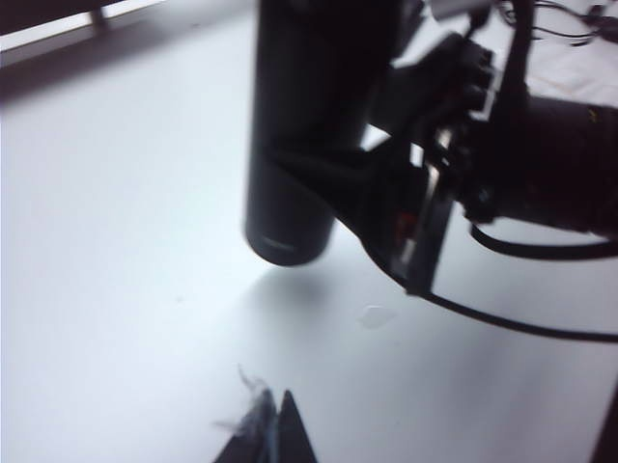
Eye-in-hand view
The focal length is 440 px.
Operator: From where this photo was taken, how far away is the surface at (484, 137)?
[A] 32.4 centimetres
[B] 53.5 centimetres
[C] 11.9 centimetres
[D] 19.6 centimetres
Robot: D
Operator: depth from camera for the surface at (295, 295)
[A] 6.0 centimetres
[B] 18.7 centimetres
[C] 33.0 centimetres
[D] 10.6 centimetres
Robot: C
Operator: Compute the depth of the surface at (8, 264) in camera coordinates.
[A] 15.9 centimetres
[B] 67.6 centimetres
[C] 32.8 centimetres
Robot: C
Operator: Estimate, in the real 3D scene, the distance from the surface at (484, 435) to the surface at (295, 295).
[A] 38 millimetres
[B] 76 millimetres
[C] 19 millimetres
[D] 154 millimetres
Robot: D
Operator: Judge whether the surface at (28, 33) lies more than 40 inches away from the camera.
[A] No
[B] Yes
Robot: A
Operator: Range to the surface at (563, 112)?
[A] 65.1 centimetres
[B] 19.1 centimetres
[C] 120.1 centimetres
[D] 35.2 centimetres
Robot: B
